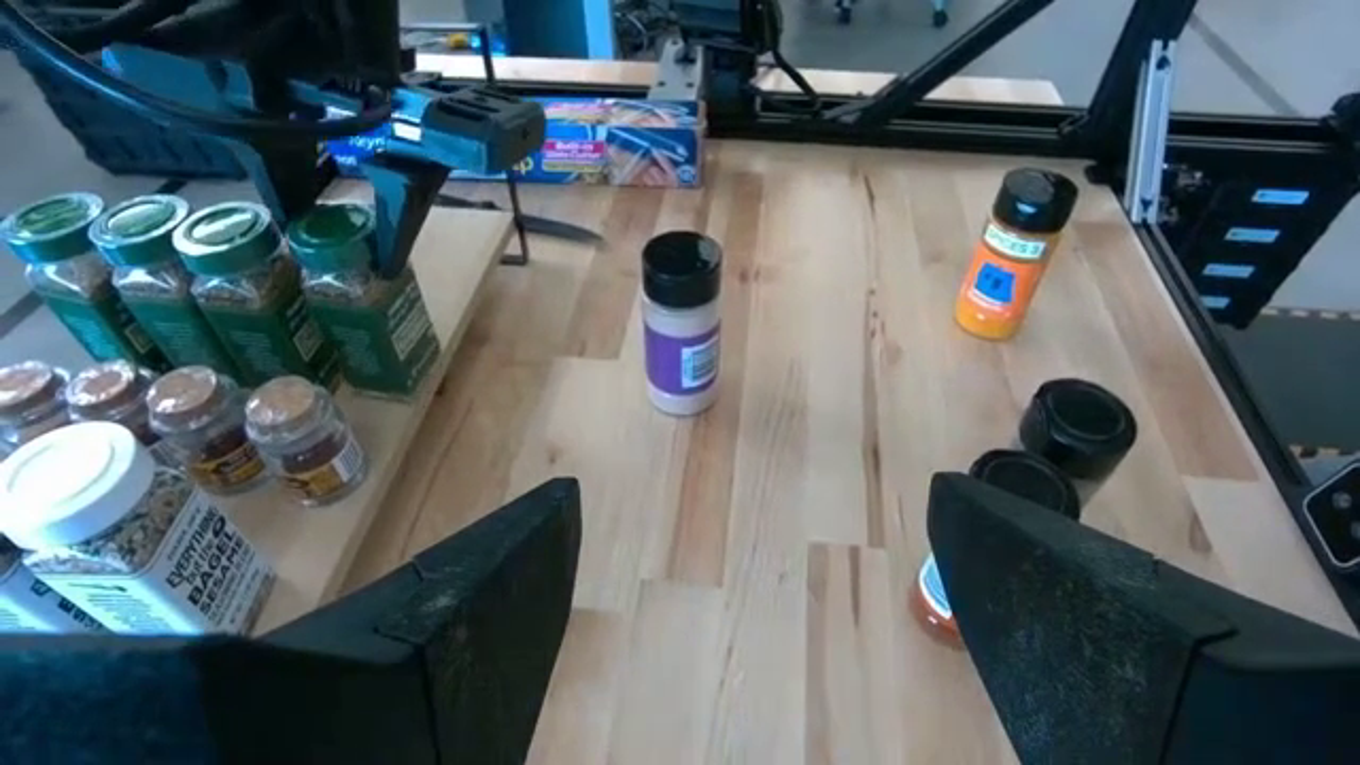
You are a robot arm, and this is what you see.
* **d(the purple label at (683, 358), the purple-labelled jar at (683, 256)):** 63 millimetres
* **the purple-labelled jar at (683, 256) breadth:** 43 millimetres
* **farther from lens, the purple label at (683, 358) or the green-labelled spice jar at (370, 311):** the purple label
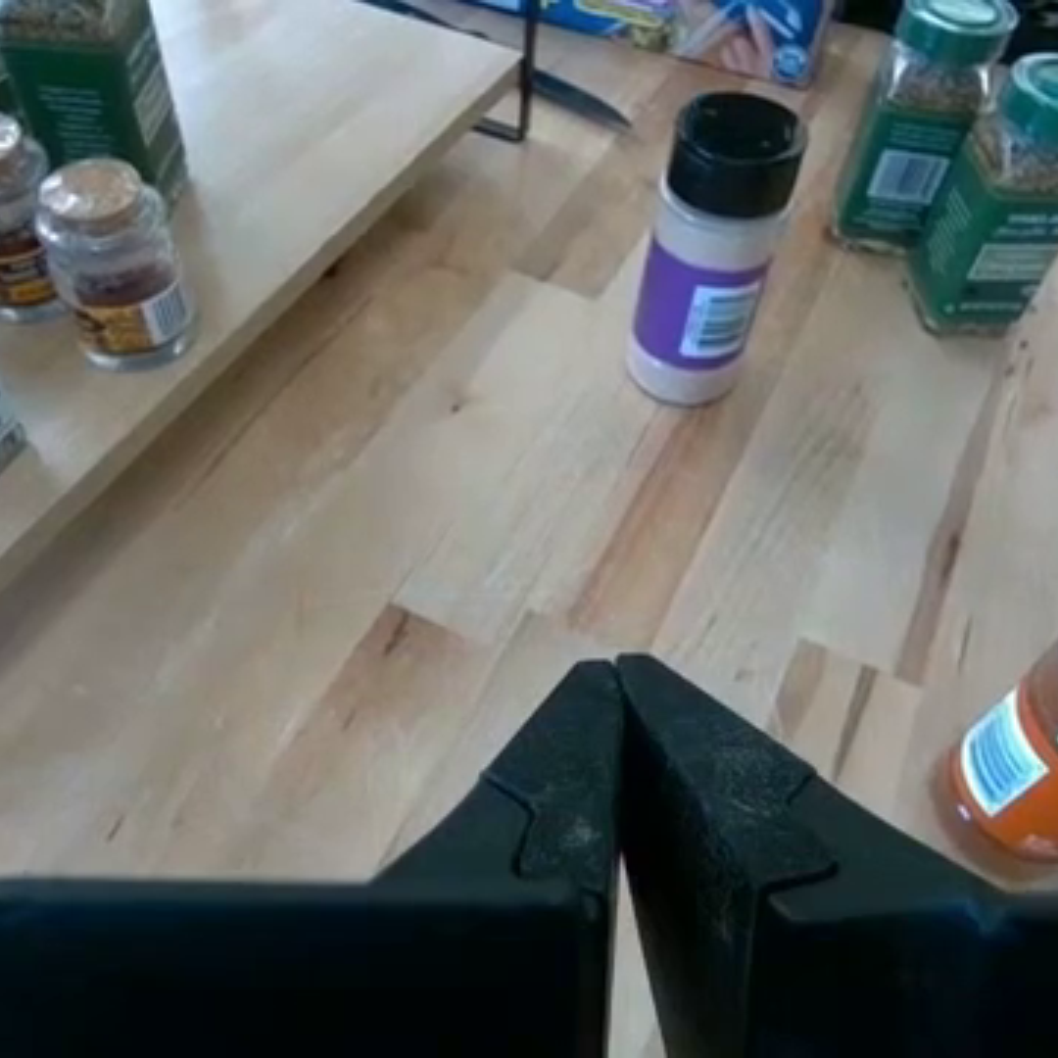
* **d(the purple label at (695, 312), the green-lidded spice jar at (1027, 177)):** 142 millimetres
* **the black lid at (739, 145) breadth:** 40 millimetres
* **farther from lens, the black lid at (739, 145) or the green-lidded spice jar at (1027, 177):** the green-lidded spice jar
